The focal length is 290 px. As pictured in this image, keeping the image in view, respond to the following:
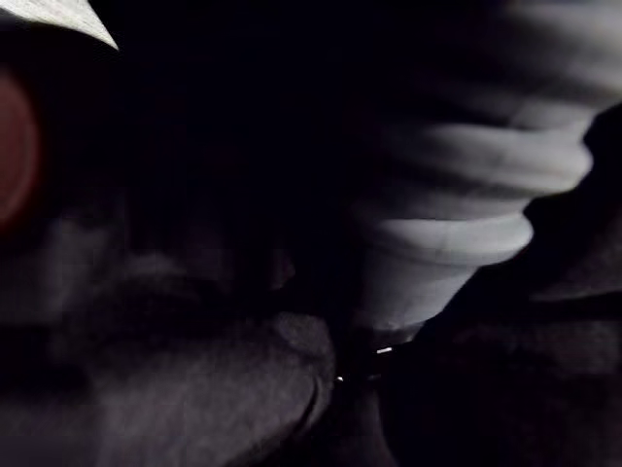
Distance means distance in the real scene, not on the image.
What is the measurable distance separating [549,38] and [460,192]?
37 mm

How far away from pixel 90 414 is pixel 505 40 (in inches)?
5.28

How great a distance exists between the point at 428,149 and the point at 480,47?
0.018 meters

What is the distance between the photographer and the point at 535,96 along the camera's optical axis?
0.226 ft

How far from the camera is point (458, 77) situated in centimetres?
5.1

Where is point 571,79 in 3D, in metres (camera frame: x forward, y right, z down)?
(0.066, 0.057, -0.037)

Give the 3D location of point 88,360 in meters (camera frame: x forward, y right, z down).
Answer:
(0.071, -0.056, 0.028)

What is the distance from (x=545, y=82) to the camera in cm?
6.6

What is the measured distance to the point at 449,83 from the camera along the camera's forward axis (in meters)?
0.051

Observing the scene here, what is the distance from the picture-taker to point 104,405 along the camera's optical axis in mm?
65

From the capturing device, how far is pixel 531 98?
0.069 meters

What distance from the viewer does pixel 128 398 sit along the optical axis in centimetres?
6.8

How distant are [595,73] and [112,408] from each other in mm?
133

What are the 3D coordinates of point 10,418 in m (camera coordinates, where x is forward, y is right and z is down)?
(0.077, -0.083, 0.047)

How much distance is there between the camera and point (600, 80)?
0.068m

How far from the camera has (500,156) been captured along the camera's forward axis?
2.55 inches
